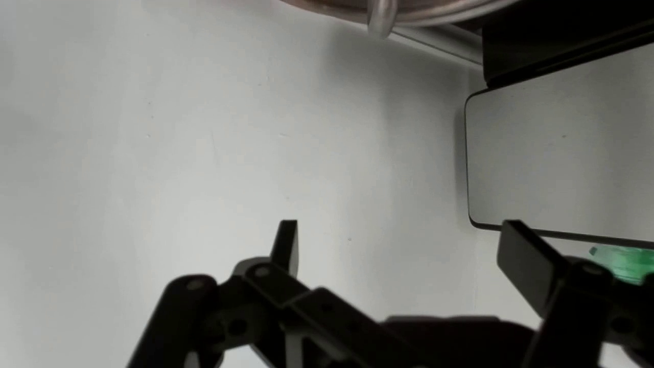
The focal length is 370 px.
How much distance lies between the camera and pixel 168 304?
0.322 ft

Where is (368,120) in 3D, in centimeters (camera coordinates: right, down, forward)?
(5.3, -8.7, 50.7)

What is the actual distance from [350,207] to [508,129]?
0.691 ft

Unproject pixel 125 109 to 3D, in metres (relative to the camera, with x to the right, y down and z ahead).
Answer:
(-0.216, -0.081, 0.398)

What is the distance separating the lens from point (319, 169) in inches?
18.89

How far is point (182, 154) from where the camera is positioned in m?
0.42

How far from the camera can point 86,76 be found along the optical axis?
38.5 centimetres

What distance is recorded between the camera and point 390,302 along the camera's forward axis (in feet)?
1.71

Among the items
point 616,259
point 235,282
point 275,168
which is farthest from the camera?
point 275,168

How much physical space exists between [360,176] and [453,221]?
16.8cm

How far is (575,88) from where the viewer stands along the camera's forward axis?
0.37 meters

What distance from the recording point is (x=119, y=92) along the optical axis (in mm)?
396

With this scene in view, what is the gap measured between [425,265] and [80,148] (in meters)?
0.45

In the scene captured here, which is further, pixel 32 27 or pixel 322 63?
pixel 322 63

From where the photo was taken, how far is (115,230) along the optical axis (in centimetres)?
39.3

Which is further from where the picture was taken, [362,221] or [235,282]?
[362,221]

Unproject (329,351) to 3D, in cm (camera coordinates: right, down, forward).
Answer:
(0.0, 3.6, 8.2)

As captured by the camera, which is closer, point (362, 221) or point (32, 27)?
point (32, 27)

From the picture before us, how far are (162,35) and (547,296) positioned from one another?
434 millimetres

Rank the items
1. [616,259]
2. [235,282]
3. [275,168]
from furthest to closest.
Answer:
[275,168] → [616,259] → [235,282]

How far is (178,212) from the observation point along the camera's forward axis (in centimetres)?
41.7

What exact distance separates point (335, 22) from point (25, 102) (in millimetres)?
353

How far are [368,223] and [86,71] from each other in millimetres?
365
